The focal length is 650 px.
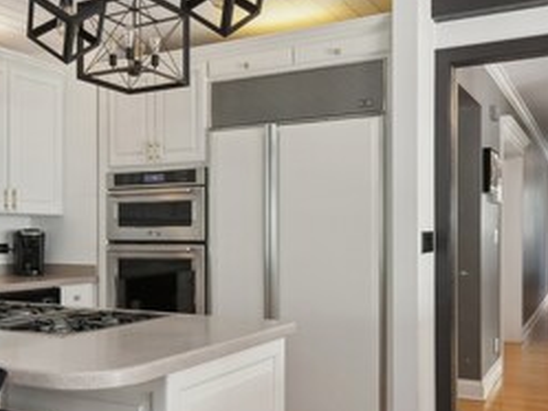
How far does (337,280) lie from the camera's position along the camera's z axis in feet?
11.7

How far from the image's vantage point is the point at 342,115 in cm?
362

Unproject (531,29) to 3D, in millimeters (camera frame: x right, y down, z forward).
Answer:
(1313, -894, 3478)

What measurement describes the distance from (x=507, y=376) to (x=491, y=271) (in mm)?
979

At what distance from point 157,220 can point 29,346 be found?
2.54 m

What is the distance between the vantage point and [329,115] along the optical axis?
12.0ft

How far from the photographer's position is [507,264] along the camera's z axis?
6814 mm

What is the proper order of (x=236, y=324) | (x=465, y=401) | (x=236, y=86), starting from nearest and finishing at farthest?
(x=236, y=324) → (x=236, y=86) → (x=465, y=401)

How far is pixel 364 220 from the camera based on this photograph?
3.51m

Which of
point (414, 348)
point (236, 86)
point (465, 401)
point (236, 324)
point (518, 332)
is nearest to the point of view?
point (236, 324)

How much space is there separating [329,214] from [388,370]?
896 millimetres

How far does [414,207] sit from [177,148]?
1.57 metres

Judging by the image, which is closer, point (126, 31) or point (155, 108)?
point (126, 31)

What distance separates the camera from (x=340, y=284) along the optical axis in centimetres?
355

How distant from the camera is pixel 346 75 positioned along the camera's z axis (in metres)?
3.63

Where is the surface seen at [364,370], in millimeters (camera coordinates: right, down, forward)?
(478, 894, 3470)

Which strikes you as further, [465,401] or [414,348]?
[465,401]

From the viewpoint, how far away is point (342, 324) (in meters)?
3.53

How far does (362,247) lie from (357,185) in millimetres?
332

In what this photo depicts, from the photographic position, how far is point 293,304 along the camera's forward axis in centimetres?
367

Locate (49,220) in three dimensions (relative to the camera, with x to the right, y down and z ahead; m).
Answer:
(-1.61, 0.12, 4.55)

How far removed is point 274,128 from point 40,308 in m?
1.75

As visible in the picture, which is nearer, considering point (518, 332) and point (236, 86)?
point (236, 86)
